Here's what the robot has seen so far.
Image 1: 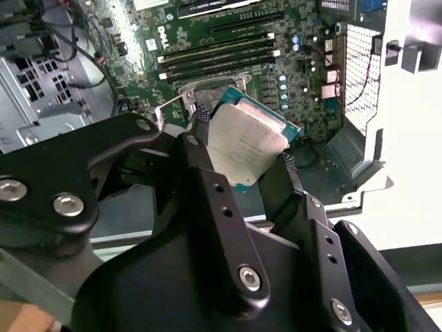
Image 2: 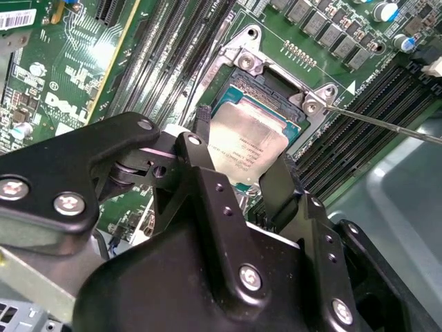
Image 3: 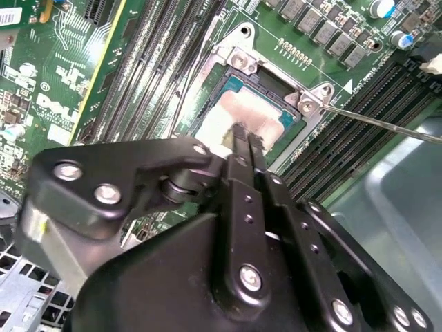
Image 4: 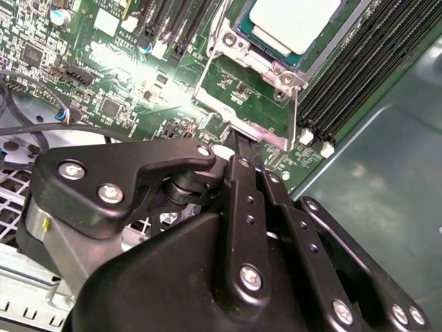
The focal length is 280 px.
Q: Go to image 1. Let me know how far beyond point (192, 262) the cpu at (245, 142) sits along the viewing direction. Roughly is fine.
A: The gap is 0.08 m.
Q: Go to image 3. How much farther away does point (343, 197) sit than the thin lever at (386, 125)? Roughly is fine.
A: Close to 0.08 m.
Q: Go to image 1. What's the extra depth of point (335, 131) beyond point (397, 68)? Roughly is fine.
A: 0.18 m more distance.
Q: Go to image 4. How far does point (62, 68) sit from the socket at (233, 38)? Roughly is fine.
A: Around 0.12 m.
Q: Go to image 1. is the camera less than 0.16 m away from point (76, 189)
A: Yep
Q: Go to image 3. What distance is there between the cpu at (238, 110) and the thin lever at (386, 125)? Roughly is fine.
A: About 0.07 m apart.
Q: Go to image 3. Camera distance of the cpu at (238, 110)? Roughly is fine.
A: Looks like 0.16 m.
